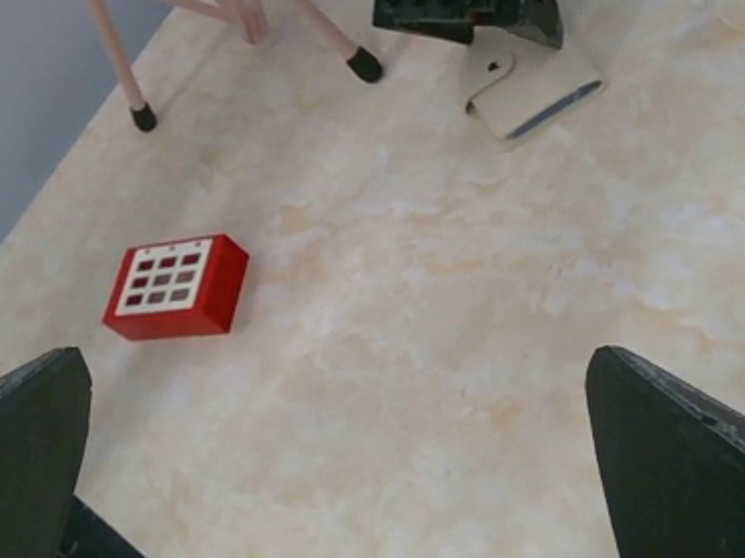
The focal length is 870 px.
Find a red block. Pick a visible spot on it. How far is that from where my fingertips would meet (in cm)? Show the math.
Where the fingertips would meet: pixel (337, 363), depth ≈ 14.9 cm
Red block: pixel (179, 277), depth ≈ 60.8 cm
Forward = object depth - fingertip depth = 60.8 - 14.9 = 45.9 cm
Right of the fingertips ≈ -12.2 cm
Down from the fingertips ≈ 0.4 cm
Straight-line distance = √(forward² + right² + down²) = √(45.9² + (-12.2)² + 0.4²) = 47.5 cm
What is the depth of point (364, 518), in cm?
47.8
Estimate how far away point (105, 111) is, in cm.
84.1
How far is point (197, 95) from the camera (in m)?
0.779
